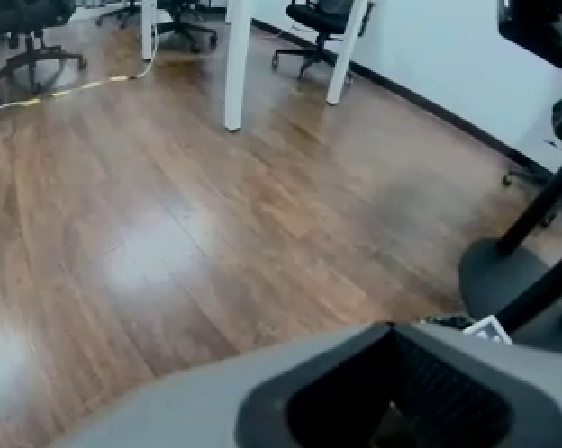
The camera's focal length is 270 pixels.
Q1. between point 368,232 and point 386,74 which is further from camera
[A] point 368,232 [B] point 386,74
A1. [B] point 386,74

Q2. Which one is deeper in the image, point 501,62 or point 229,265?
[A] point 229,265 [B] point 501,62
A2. [B] point 501,62

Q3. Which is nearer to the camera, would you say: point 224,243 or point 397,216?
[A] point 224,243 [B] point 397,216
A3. [A] point 224,243

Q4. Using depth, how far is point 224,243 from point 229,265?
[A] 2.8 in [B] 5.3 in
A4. [A] 2.8 in

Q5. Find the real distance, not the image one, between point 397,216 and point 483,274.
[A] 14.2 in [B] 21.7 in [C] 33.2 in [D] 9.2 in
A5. [A] 14.2 in

